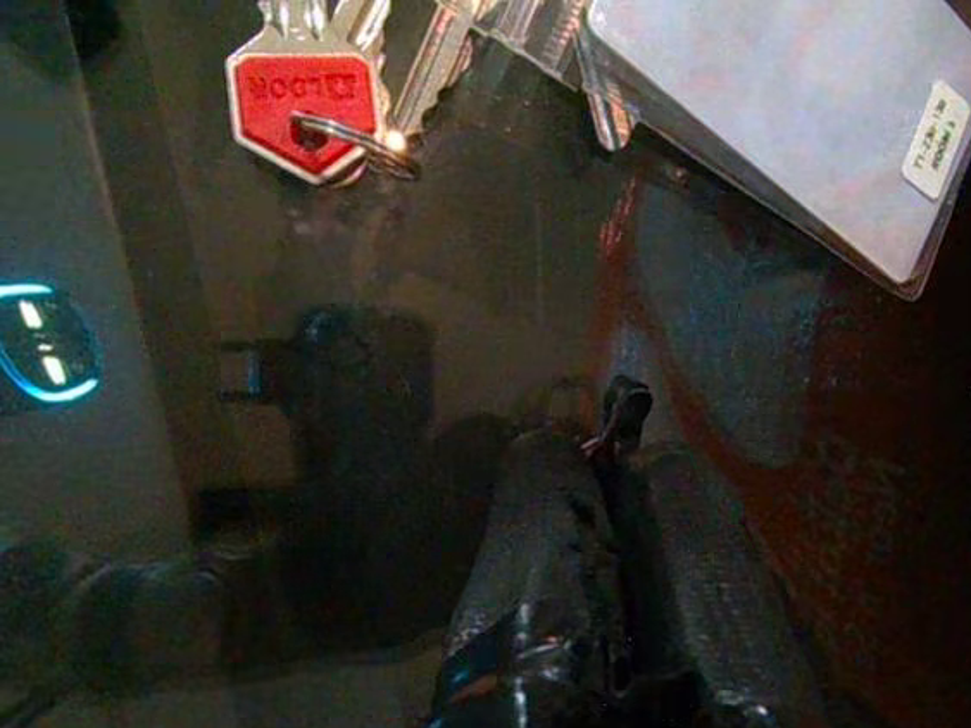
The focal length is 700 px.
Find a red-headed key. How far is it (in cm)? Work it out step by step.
Location: (297, 68)
Endpoints: (270, 159), (339, 35)
Span in pixels = sqrt((339 - 270)^2 + (159 - 35)^2) = 142 px
Actual span ≈ 2.0 cm
Depth = focal length * actual span / span in pixels = 700 * 2.0 / 142 = 9.9 cm
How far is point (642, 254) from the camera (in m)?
0.13
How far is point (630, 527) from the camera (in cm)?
7.8
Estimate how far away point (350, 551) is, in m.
0.11
